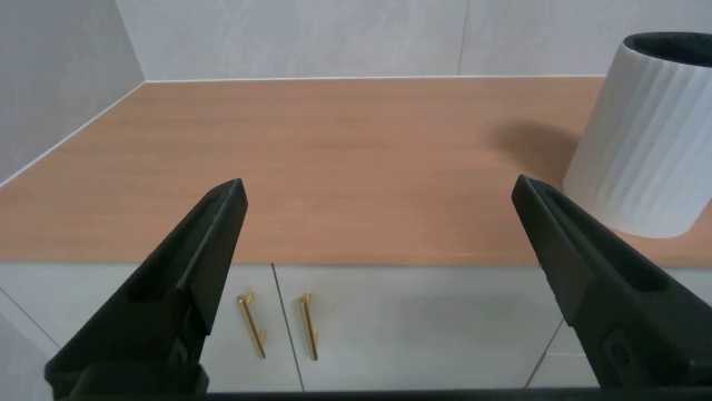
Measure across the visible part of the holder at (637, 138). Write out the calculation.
Actual size ≈ 23.1 cm
Opposite edges: (637, 33), (637, 235)
Size in the image = 235 − 33 = 202 px
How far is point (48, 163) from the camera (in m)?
0.619
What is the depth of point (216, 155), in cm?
61.9
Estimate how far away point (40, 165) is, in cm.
61.4
